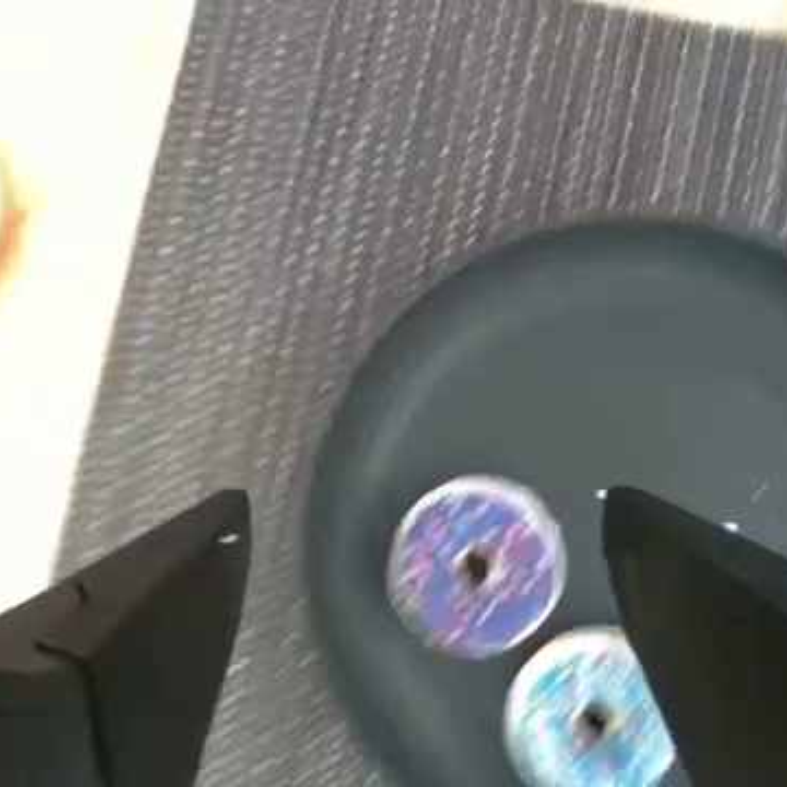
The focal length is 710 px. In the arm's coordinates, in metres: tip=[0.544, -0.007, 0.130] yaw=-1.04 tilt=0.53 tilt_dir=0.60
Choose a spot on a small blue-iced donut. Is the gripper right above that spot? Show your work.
Small blue-iced donut: at (477, 565)
Where the gripper would land: (418, 527)
Offset right in the picture ≈ 0.017 m
Offset up in the picture ≈ -0.011 m
Picture right, in the arm's axes = (cos(yaw), sin(yaw)) = (cos(-1.04), sin(-1.04)) = (0.506, -0.862)
Picture up, in the arm's axes = (-sin(yaw), cos(yaw)) = (0.862, 0.506)
Move = offset right × picture right + offset up × picture up = 0.017 × (0.506, -0.862) + (-0.011) × (0.862, 0.506) = (-0.001, -0.020) m
Target = tip + move = (0.544, -0.007) + (-0.001, -0.020) = (0.543, -0.027) m
Length of the move = √((-0.001)² + (-0.020)²) = 0.02002 m
Lined up (within 0.02 m)? 0.02002 ≥ 0.02, so no
